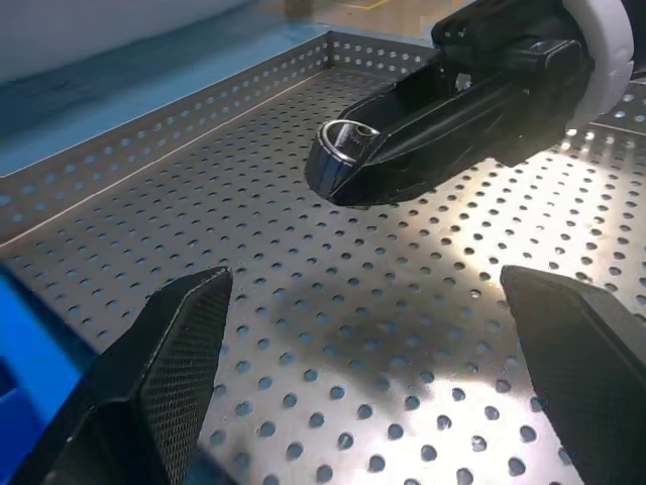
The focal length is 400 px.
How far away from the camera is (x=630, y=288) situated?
0.212 meters

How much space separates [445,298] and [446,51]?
123mm

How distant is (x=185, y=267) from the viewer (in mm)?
244

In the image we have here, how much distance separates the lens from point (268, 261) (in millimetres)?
242

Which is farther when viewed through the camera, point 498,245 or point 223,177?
point 223,177

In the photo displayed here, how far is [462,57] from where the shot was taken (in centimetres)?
14.8

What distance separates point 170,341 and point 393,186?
86mm

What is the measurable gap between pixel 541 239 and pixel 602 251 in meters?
0.034

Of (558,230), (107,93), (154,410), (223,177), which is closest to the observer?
(154,410)

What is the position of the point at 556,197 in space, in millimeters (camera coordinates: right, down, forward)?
(164, -32, 273)

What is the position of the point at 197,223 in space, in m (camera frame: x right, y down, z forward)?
(-0.088, -0.013, 0.276)

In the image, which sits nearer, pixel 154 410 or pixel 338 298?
pixel 154 410

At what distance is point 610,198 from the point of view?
0.882ft

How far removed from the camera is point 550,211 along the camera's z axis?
0.862ft

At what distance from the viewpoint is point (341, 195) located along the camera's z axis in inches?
5.28

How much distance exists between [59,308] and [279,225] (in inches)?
5.45

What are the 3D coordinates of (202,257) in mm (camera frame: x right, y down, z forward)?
(-76, 9, 250)

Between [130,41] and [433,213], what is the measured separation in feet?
1.705

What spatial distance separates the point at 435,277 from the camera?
226 millimetres

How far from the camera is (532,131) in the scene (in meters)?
0.138

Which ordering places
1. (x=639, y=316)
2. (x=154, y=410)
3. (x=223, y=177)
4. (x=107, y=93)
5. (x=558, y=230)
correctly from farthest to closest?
(x=107, y=93), (x=223, y=177), (x=558, y=230), (x=639, y=316), (x=154, y=410)

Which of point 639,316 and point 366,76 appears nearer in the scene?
point 639,316

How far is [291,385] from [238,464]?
0.039 meters
